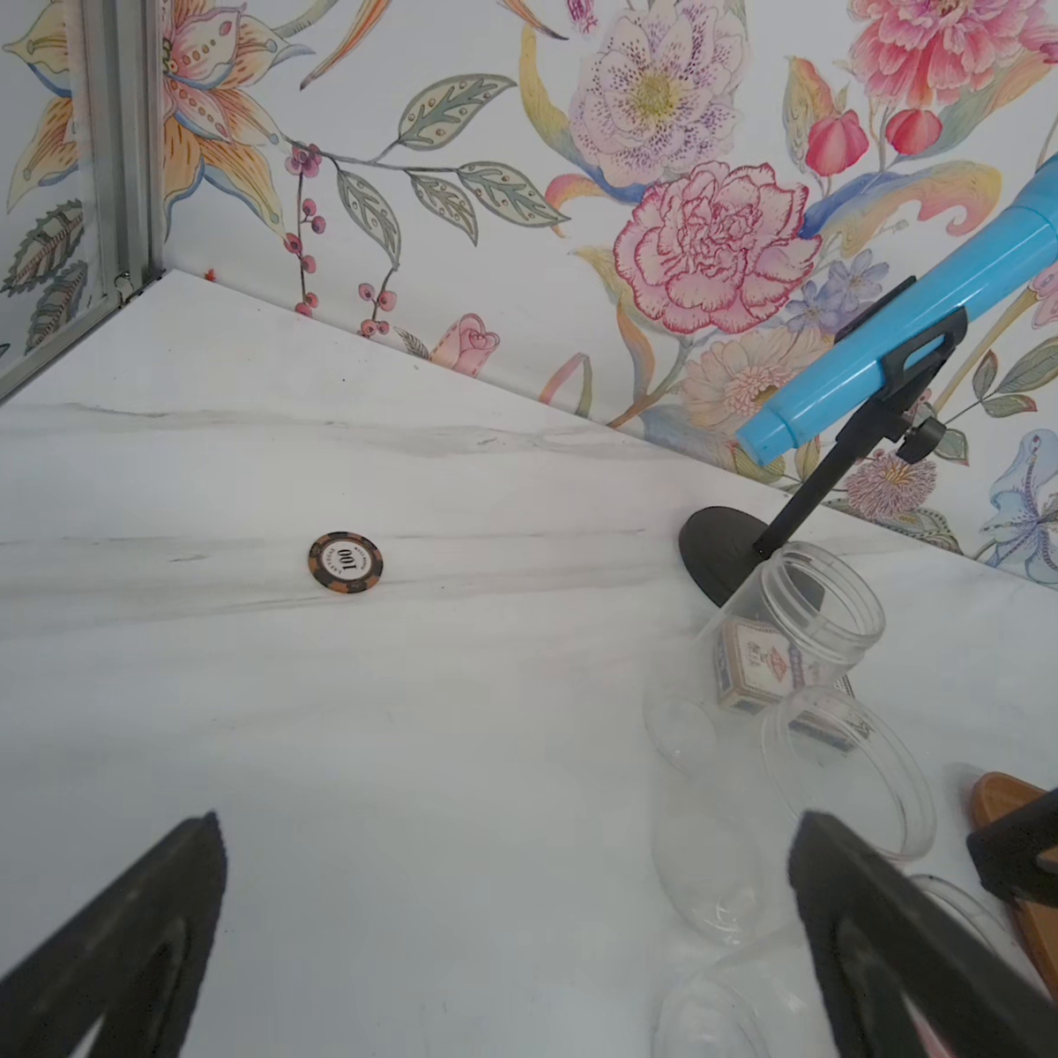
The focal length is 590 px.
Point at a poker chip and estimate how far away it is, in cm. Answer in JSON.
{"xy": [345, 560], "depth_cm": 32.7}
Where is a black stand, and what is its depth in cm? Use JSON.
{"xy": [726, 541], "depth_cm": 44.3}
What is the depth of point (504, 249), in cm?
48.8
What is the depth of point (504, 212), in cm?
47.1
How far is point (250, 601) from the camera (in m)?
0.29
